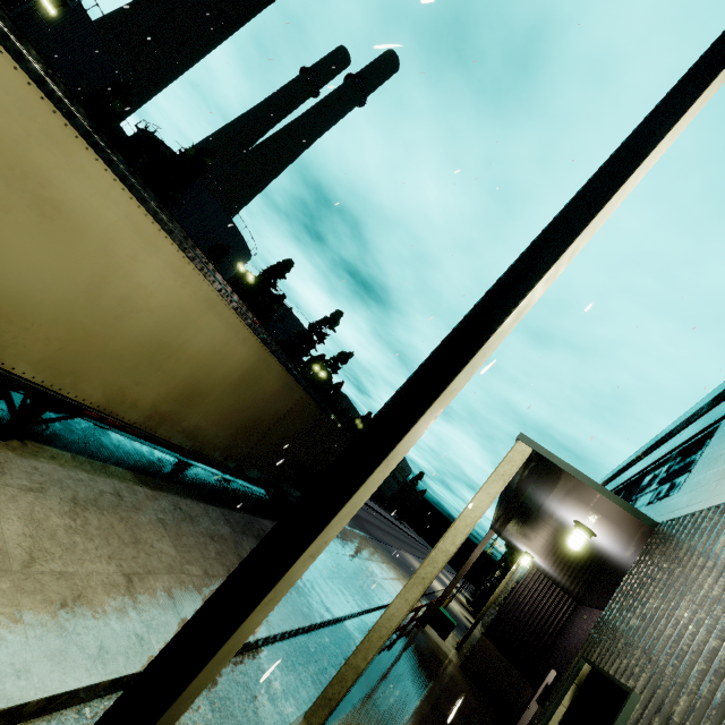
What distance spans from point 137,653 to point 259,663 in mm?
2589

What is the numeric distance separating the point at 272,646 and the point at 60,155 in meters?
7.70

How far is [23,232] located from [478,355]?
479 centimetres

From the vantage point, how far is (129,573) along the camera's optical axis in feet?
15.5

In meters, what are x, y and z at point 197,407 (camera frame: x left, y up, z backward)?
(3.09, -0.84, -6.79)

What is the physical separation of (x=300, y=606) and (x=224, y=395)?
495 centimetres

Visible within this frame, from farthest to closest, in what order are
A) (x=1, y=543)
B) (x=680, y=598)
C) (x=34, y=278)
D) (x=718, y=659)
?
(x=34, y=278) > (x=1, y=543) > (x=680, y=598) > (x=718, y=659)

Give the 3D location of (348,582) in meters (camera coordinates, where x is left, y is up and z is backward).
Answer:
(0.49, -7.56, -12.44)

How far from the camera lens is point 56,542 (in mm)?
4207

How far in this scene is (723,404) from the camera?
18.6ft

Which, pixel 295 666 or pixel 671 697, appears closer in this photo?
pixel 671 697

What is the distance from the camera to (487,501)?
18.1ft

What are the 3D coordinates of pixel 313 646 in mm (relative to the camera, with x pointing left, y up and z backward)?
(1014, -5841, -7461)

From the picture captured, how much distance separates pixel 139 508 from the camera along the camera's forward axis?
6.15m

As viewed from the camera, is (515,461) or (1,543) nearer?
(1,543)

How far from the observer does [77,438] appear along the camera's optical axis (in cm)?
639

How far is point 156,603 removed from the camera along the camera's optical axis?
4664 mm

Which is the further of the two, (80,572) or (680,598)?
(80,572)

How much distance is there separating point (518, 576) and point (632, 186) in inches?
755

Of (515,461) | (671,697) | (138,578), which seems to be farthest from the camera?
(515,461)

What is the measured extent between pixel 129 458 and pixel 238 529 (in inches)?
120

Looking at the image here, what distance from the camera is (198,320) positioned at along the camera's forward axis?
5.83 m

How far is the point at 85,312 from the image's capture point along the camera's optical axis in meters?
4.61
